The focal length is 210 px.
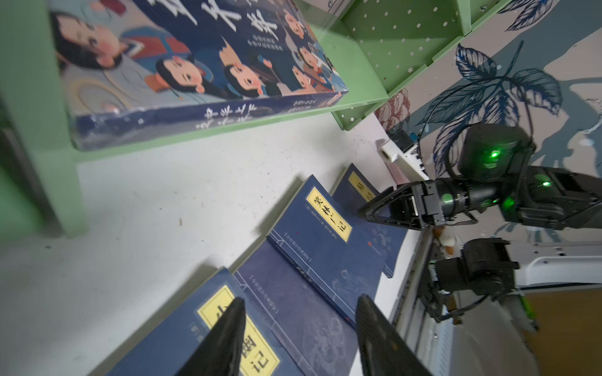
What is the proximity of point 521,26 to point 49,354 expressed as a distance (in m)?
0.903

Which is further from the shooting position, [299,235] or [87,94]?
[299,235]

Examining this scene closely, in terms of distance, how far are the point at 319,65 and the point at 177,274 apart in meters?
0.243

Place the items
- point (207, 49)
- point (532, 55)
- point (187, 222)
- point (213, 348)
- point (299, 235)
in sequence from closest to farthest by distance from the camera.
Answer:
point (213, 348)
point (207, 49)
point (187, 222)
point (299, 235)
point (532, 55)

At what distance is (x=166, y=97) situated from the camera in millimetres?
103

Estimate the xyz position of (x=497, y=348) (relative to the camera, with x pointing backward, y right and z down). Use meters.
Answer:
(-0.553, 0.516, 0.404)

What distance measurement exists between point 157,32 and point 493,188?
42.9 cm

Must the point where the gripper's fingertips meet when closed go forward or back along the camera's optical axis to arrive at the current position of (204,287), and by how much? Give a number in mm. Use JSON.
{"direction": "forward", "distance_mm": 103}

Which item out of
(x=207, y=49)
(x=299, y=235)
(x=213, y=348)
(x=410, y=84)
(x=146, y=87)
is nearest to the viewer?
(x=213, y=348)

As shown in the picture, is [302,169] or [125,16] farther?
[302,169]

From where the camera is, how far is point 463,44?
57.4 centimetres

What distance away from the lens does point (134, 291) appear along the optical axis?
0.592 ft

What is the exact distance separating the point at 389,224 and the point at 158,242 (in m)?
0.299

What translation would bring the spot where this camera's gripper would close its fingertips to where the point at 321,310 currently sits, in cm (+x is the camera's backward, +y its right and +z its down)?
(-17.7, 2.9, 10.1)

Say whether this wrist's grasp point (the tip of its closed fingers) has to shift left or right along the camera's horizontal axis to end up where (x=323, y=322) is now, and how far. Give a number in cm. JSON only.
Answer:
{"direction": "right", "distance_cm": 3.1}

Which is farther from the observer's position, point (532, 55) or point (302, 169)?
point (532, 55)

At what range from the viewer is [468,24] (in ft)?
1.012

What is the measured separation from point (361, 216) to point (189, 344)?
299mm

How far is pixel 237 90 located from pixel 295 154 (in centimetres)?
25.1

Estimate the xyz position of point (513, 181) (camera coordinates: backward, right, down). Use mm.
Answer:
(-297, 300, -2)

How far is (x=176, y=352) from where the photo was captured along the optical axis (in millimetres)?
171

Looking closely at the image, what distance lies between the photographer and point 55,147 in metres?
0.084

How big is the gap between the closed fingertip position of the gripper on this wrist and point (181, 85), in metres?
0.118

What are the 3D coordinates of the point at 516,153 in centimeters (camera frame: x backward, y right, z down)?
(-27.4, 28.1, -3.7)

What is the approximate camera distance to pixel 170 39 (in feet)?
0.389

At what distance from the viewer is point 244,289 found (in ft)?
0.744

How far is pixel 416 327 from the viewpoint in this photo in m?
0.393
